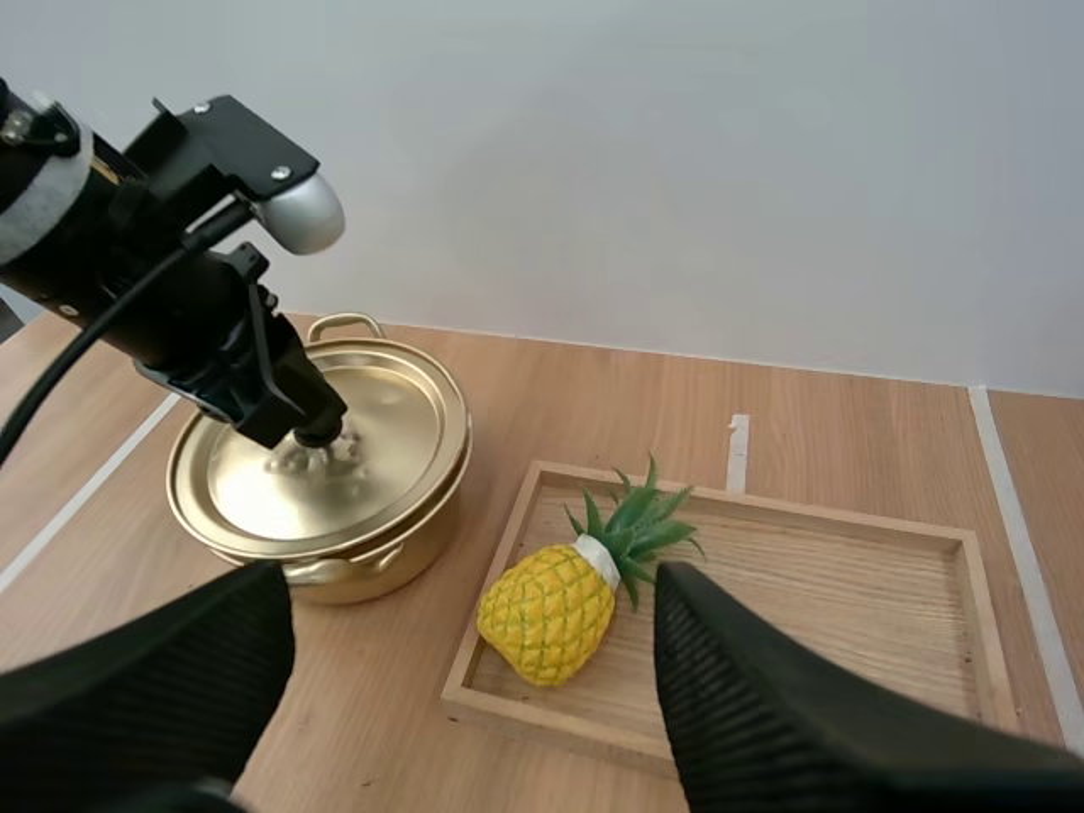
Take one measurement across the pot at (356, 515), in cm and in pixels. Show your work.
True size ≈ 16.2 cm
Edges: (225, 559), (452, 380)
Size in the image = √((452 − 225)² + (559 − 380)²) = 289 px
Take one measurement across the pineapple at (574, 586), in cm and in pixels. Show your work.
True size ≈ 11.6 cm
Edges: (505, 657), (663, 496)
Size in the image = √((663 − 505)² + (657 − 496)²) = 226 px
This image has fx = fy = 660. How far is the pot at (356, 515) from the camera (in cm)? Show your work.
Depth = focal length × true size / size in the image = 660 × 16.2 / 289 = 37.0 cm
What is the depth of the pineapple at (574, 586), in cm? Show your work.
Depth = focal length × true size / size in the image = 660 × 11.6 / 226 = 33.9 cm
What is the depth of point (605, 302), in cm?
51.2
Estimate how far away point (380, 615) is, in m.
0.386
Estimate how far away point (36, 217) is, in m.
0.207
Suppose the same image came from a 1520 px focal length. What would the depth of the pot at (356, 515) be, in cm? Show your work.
Depth = focal length × true size / size in the image = 1520 × 16.2 / 289 = 85.2 cm
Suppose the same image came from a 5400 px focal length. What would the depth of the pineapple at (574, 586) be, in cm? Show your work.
Depth = focal length × true size / size in the image = 5400 × 11.6 / 226 = 277.2 cm
